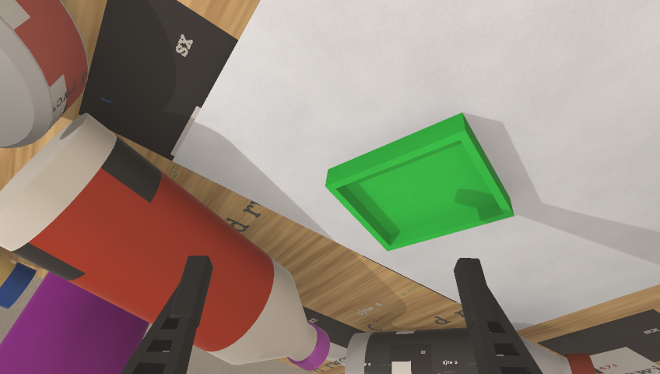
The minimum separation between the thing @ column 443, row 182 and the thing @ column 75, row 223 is 0.063 m.
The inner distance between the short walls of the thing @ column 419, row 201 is 0.062 m.
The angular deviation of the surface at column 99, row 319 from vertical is 0 deg.
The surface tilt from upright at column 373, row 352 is 13 deg.
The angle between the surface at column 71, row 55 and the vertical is 0 deg.
